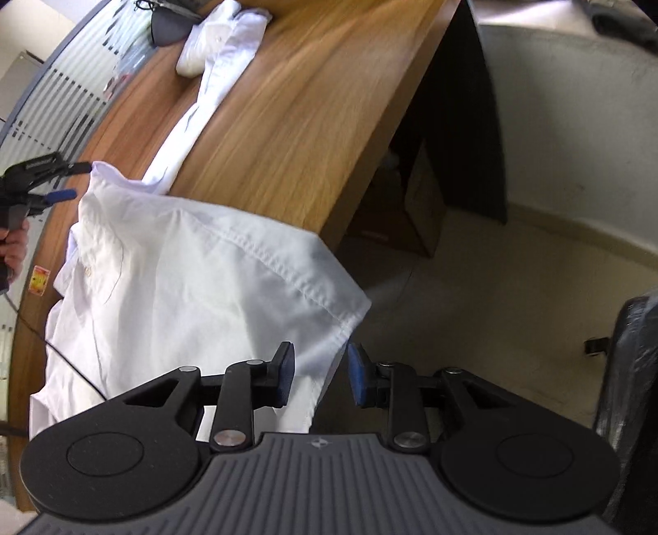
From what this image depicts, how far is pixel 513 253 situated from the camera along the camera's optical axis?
0.727m

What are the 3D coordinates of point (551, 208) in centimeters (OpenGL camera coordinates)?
(60.0, 17.5, -59.1)

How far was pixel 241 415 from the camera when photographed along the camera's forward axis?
61 mm

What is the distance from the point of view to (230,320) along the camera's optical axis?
0.187 meters

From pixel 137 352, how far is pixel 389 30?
419 millimetres

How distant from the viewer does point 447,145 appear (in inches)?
23.33

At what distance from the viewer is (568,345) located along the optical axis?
57.2cm

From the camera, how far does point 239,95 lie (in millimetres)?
350

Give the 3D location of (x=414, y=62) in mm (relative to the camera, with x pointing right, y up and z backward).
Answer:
(84, 182, -202)

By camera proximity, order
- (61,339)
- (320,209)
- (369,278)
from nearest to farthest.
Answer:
(320,209), (61,339), (369,278)

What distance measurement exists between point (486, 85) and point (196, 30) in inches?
23.29

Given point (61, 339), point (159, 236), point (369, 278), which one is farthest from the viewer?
point (369, 278)

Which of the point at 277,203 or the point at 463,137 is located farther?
the point at 463,137

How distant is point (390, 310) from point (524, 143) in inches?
23.27

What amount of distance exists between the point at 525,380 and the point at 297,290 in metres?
0.746

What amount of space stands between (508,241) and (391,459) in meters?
0.890

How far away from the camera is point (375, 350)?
0.866 meters

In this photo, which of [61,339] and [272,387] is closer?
[272,387]

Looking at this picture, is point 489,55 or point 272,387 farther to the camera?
point 489,55

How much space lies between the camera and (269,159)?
250mm

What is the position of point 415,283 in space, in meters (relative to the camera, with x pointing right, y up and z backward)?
(0.293, -0.021, -0.868)

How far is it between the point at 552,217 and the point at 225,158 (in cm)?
79.0

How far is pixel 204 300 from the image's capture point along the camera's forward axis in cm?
21.1
